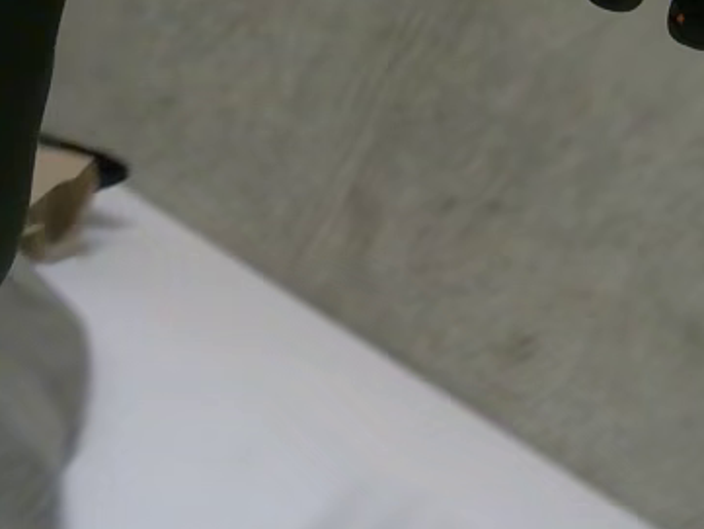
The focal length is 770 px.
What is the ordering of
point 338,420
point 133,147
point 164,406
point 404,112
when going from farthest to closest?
1. point 133,147
2. point 404,112
3. point 338,420
4. point 164,406

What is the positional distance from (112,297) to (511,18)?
38.8 cm

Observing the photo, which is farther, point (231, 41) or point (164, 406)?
point (231, 41)

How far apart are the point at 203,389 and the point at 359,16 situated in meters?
0.361

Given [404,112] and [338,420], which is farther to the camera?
[404,112]

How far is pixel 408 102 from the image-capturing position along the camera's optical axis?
0.672 metres

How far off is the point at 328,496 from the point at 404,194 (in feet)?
0.986

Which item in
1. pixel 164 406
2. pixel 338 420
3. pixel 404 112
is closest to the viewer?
pixel 164 406

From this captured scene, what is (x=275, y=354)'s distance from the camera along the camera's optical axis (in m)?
0.610

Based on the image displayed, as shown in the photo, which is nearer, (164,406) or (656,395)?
(164,406)

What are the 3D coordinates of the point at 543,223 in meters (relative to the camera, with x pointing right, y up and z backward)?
(0.160, 0.035, -0.638)

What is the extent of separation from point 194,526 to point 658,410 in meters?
0.397

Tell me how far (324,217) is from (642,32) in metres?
0.319

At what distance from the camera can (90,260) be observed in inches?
24.08

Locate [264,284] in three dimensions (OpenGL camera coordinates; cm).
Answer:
(-8.3, -1.8, -73.6)

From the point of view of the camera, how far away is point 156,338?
547 millimetres

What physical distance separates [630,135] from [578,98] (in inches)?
2.03

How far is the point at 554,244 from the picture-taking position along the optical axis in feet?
2.088

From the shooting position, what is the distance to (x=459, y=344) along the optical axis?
0.683m

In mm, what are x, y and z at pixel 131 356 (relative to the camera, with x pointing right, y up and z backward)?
(-144, -60, -514)

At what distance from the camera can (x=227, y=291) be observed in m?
0.678

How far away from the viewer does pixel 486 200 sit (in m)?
0.655

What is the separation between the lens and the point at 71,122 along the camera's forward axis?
826mm
